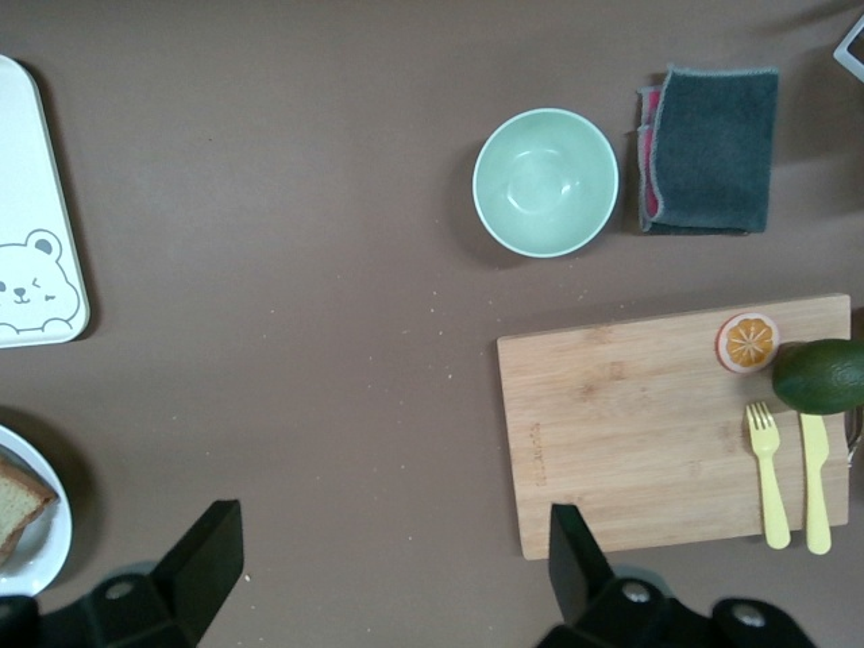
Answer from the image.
From the tips of the fingers, how far forward along the approach axis is the avocado?
0.27 m
Advance the TCP 0.2 m along its approach direction: would it remain short of the orange slice?
yes
hmm, the green bowl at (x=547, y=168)... left of my hand or right?
right
Along the gripper's own up/down axis, how far is the green bowl from the gripper's pointing line?
up by 0.16 m
How far up or down in the gripper frame must the TCP shift to be aligned with the orange slice?
up by 0.01 m
how much distance between gripper fingers and the cutting board at (x=625, y=412)
0.40 m
Determine the axial distance between the fingertips and the green bowl.
0.32 m
